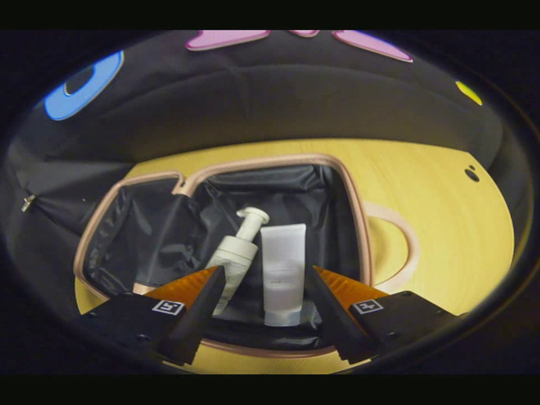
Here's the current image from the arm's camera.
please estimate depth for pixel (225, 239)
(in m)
Roughly 0.209 meters

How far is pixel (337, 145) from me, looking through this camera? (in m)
Roughly 0.334 meters

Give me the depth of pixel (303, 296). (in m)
Roughly 0.174 meters

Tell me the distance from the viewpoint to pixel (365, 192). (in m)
Roughly 0.261 meters

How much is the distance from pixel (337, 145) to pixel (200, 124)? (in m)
Roughly 0.283 meters

